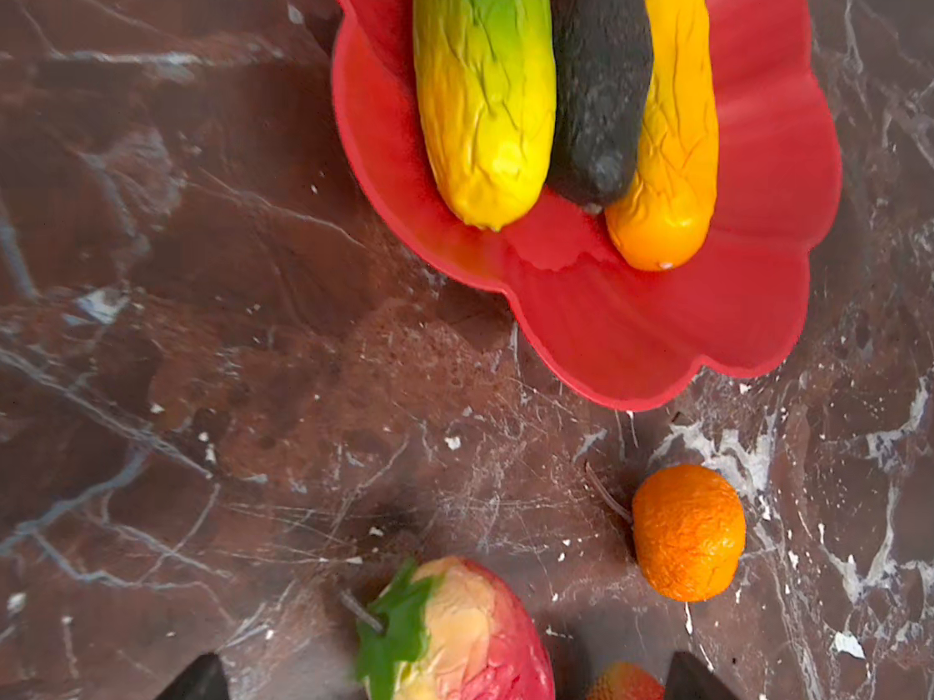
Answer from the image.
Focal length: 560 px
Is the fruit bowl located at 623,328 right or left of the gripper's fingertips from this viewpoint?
right
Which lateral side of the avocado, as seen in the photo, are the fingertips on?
left
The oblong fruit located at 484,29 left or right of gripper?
right
